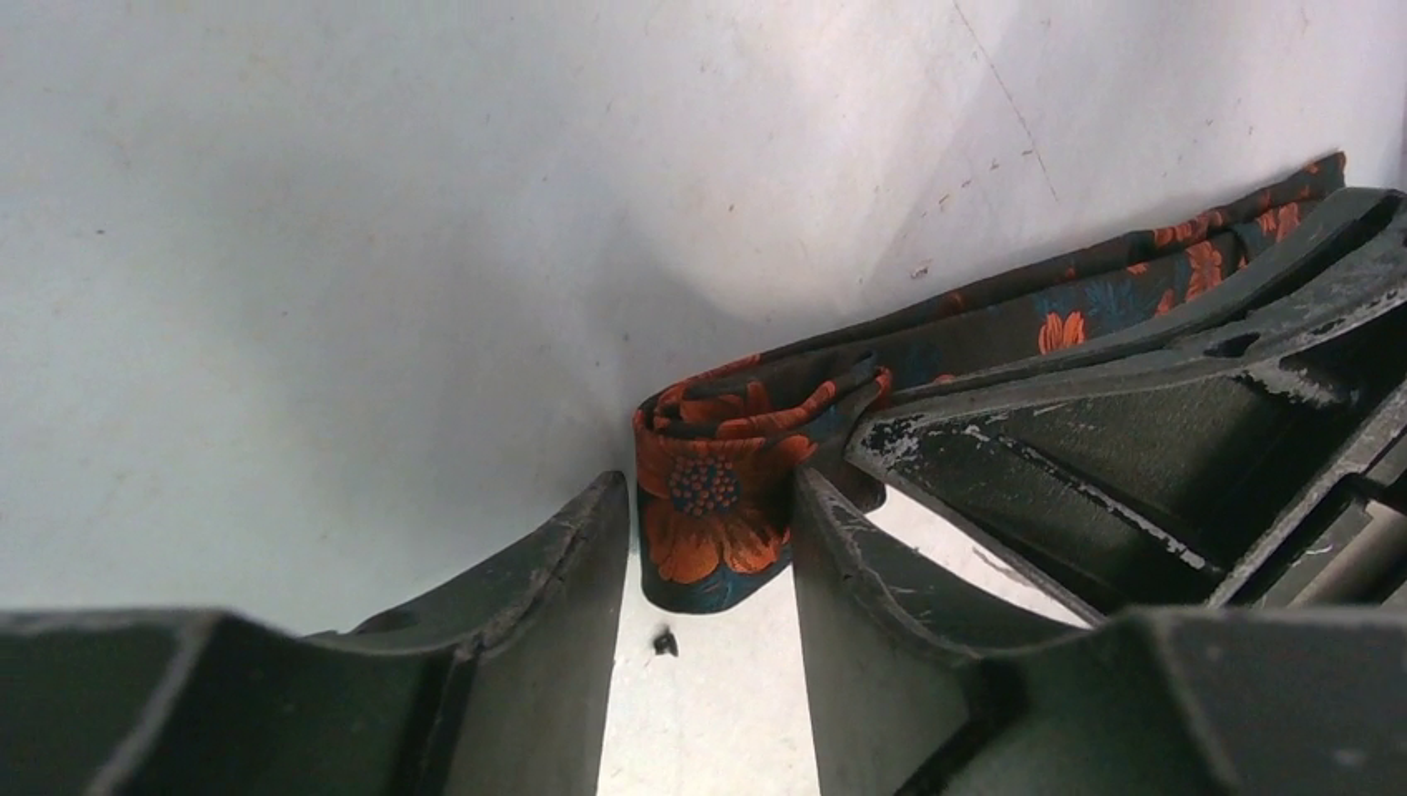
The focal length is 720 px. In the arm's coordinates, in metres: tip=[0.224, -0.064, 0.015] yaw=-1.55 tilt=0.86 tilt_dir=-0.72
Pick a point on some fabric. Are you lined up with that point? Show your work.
Fabric: at (754, 418)
Spot straight below the gripper: (696, 484)
Error right in the picture: about 0.009 m
Error up in the picture: about 0.014 m
Picture right, in the arm's axes = (cos(yaw), sin(yaw)) = (cos(-1.55), sin(-1.55)) = (0.021, -1.000)
Picture up, in the arm's axes = (-sin(yaw), cos(yaw)) = (1.000, 0.021)
Move = error right * picture right + error up * picture up = 0.009 * (0.021, -1.000) + 0.014 * (1.000, 0.021) = (0.014, -0.009) m
New position = tip + move = (0.224, -0.064) + (0.014, -0.009) = (0.238, -0.073) m
Length of the move = sqrt(0.014^2 + (-0.009)^2) = 0.017 m
Lined up (within 0.02 m)? 0.017 < 0.02, so yes
